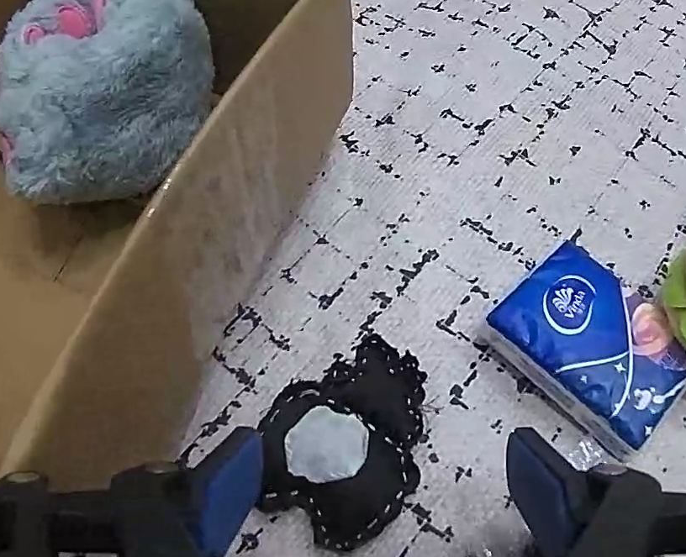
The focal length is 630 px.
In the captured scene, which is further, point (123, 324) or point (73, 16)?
point (73, 16)

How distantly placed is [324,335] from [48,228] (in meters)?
0.119

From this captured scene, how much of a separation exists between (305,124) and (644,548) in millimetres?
167

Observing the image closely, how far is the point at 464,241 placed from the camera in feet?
0.793

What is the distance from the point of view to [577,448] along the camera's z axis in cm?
19.7

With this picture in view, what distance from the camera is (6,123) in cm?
18.3

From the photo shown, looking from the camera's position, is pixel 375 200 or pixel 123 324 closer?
pixel 123 324

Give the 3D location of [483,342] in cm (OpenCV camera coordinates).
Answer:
(5.1, 2.3, 22.3)

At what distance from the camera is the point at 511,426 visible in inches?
8.14

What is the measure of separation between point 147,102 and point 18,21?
6.5 centimetres

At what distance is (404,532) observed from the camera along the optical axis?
186 mm

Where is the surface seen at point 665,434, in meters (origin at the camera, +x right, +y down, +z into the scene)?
(0.113, 0.055, 0.196)

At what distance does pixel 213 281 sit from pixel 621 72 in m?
0.243

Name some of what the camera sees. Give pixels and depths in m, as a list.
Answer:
- cardboard box [259, 149]: 0.174 m
- blue tissue pack [596, 343]: 0.196 m
- fluffy blue-grey plush [99, 92]: 0.189 m

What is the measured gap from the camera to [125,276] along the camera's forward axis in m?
0.126

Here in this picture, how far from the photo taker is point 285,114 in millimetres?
184

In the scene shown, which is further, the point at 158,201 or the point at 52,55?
the point at 52,55

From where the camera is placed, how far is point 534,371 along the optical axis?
20.5 cm
